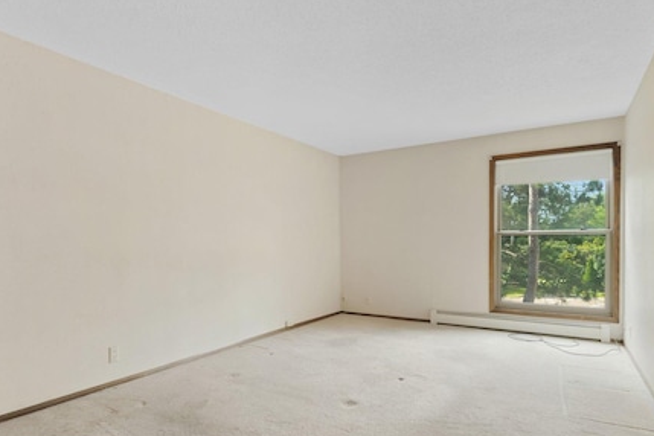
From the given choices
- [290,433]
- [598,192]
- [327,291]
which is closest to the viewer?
[290,433]

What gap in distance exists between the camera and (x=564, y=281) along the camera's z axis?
197 inches

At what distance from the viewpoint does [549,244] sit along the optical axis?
5089mm

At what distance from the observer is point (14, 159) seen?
256 centimetres

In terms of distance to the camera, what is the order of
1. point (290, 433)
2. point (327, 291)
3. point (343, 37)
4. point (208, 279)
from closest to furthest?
point (290, 433) → point (343, 37) → point (208, 279) → point (327, 291)

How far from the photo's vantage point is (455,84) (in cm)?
363

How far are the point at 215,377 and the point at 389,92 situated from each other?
9.57 ft

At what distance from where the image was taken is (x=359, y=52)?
118 inches

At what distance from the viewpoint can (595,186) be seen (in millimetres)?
4882

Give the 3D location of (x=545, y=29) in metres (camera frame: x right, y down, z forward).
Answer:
(1.37, -1.18, 2.77)

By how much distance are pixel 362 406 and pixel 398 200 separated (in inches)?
142

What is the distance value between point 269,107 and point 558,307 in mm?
4097

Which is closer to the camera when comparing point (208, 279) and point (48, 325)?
point (48, 325)

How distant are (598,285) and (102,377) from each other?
5.20 m

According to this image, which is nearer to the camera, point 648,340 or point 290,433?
point 290,433

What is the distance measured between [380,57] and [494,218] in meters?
3.09

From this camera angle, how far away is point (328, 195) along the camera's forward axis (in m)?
6.16

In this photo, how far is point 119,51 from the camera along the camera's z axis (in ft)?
9.32

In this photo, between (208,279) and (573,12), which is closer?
(573,12)

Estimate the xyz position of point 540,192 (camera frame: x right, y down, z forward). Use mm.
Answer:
(2579, -286, 5177)

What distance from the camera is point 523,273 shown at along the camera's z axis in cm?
525

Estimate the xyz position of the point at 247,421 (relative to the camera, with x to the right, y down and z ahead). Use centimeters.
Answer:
(-51, 131, 249)

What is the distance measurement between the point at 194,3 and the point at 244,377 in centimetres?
272
